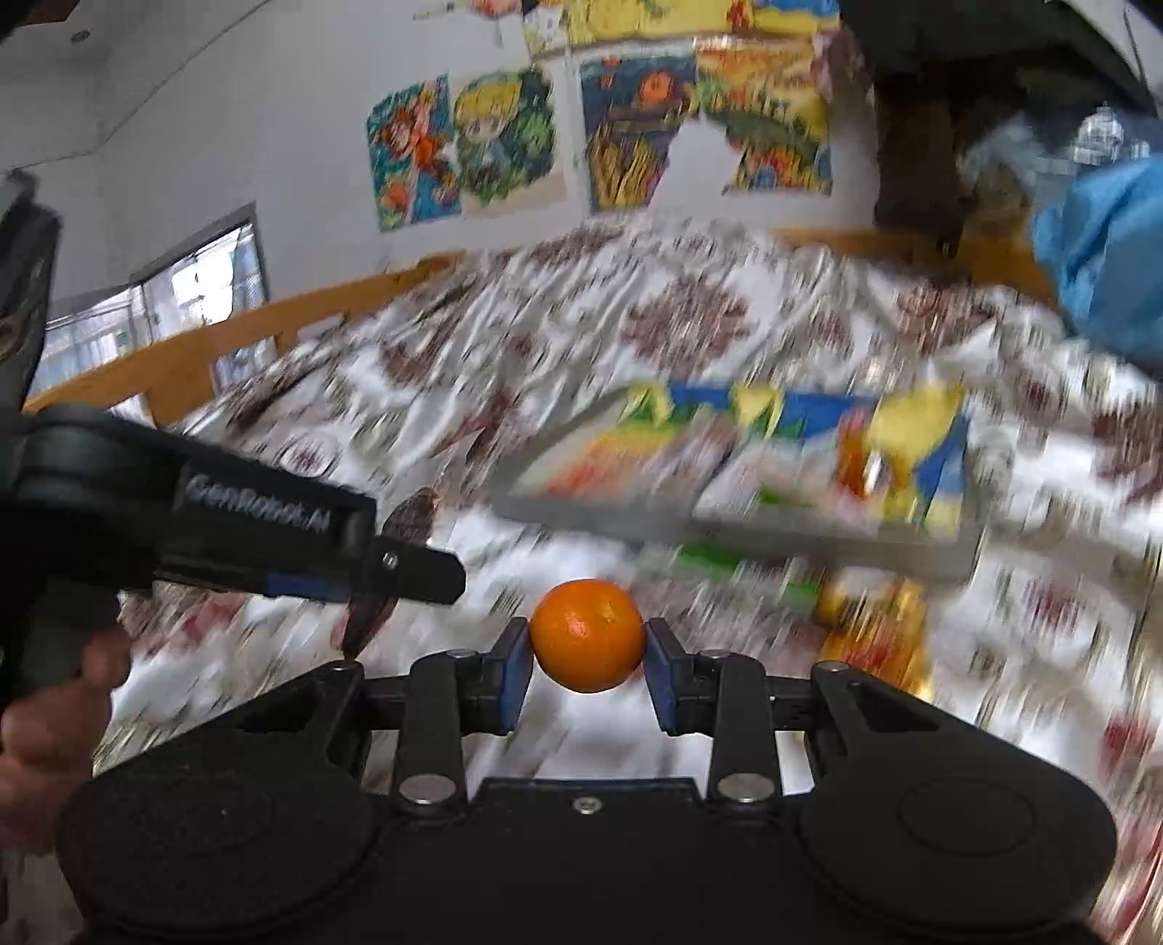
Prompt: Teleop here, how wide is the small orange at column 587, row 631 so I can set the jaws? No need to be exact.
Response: 3 cm

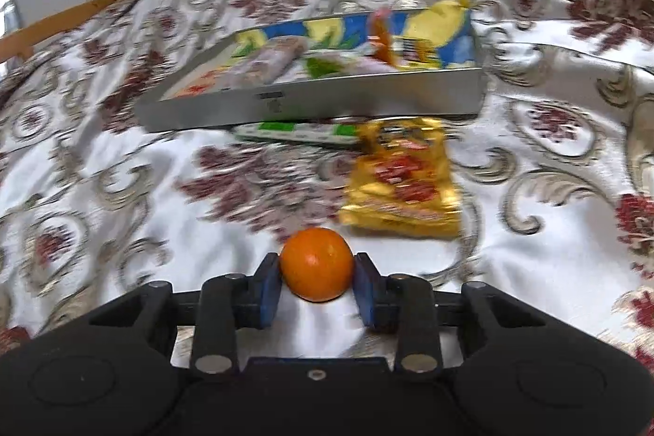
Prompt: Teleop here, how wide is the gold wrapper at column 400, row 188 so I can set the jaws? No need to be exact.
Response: 6 cm

